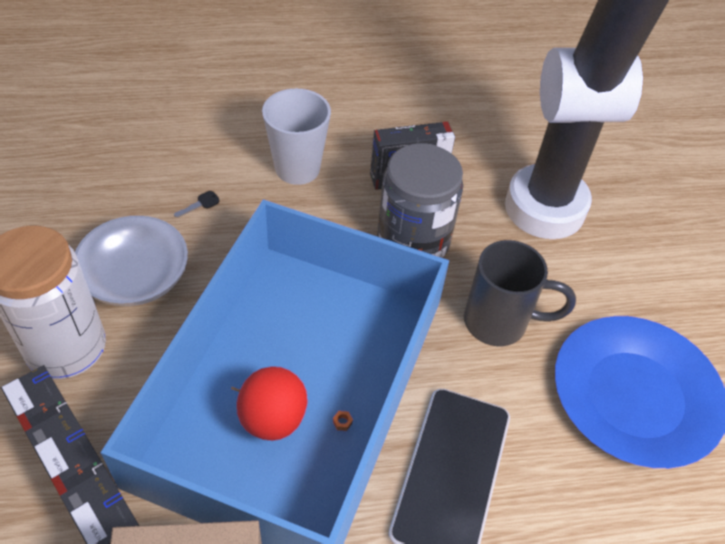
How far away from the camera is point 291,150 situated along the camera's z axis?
2.828ft

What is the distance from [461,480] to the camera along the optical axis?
27.39 inches

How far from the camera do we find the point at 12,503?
66.9 cm

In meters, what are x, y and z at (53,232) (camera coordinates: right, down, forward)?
(-0.264, -0.034, 0.668)

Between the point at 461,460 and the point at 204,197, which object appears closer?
the point at 461,460

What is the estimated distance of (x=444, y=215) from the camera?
0.789m

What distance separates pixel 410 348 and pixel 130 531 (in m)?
0.277

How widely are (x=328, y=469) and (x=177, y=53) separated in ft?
2.055

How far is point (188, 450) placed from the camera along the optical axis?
704mm

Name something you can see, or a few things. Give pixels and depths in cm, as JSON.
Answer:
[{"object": "phone", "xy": [451, 471], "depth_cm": 70.0}, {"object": "cup", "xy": [296, 148], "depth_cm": 85.9}, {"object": "key", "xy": [202, 201], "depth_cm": 88.7}, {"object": "mug", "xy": [505, 308], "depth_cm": 74.2}]

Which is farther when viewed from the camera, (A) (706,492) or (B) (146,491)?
(A) (706,492)

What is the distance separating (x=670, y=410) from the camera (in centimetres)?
75.6

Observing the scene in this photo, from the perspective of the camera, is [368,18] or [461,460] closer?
[461,460]

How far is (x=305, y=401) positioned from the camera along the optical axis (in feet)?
2.279

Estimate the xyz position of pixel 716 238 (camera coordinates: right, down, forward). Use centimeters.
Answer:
(40.9, -3.8, 90.2)

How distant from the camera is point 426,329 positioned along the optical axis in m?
0.770

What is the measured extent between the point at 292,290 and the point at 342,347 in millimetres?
87

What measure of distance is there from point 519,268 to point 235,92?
456 mm
